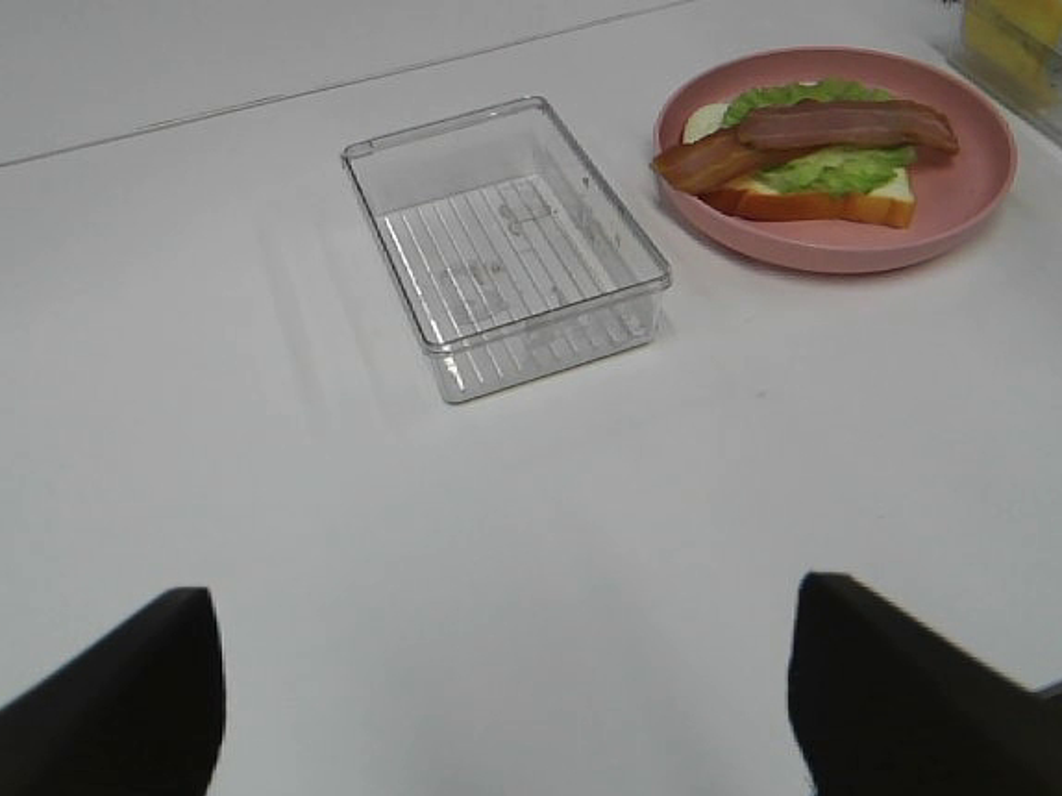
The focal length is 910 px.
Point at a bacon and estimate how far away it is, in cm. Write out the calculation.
Position in the image: (809, 124)
Opposite edges: (741, 123), (950, 127)
Apparent size = √((950 − 741)² + (127 − 123)²) = 209 px
True size ≈ 12.5 cm
Distance = focal length × true size ÷ apparent size = 910 × 12.5 ÷ 209 = 54.4 cm
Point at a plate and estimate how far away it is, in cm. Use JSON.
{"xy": [961, 189], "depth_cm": 54.7}
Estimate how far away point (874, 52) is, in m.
0.607
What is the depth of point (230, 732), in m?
0.366
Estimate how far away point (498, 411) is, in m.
0.471
